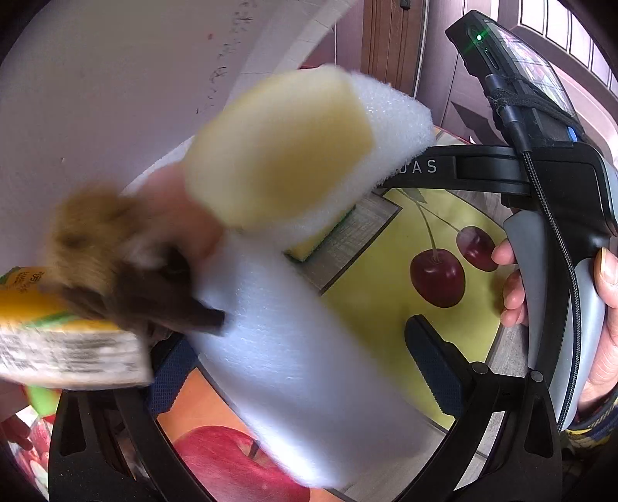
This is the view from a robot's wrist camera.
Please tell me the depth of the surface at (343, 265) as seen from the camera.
About 13.2 centimeters from the camera.
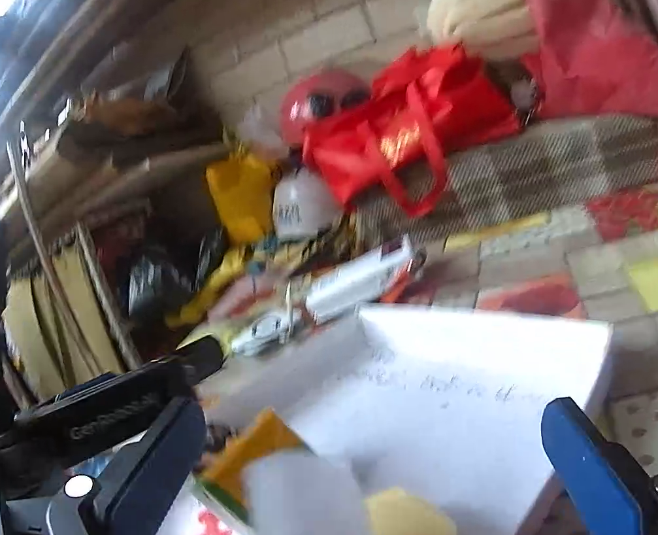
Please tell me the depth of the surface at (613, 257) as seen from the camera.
About 35.0 centimeters from the camera.
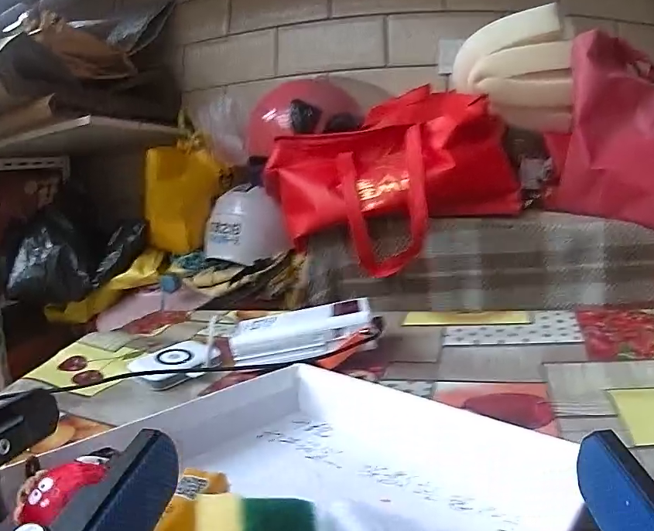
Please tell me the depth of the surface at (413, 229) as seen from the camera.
About 66.7 centimeters from the camera.
